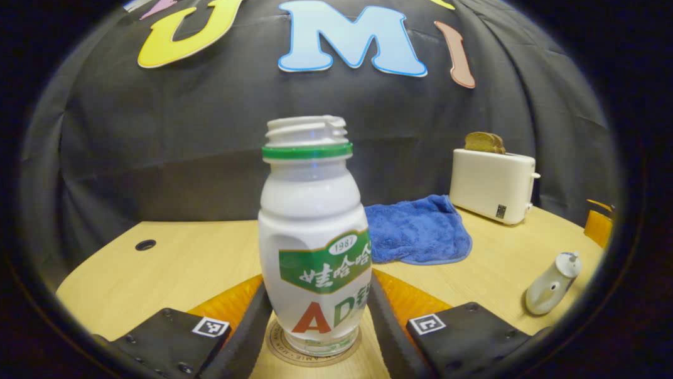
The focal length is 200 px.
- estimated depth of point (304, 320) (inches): 3.5
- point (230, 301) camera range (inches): 3.3
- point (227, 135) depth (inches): 14.9
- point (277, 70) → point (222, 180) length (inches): 12.4
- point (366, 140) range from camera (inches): 17.8
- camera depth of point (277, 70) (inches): 14.1
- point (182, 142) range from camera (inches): 13.9
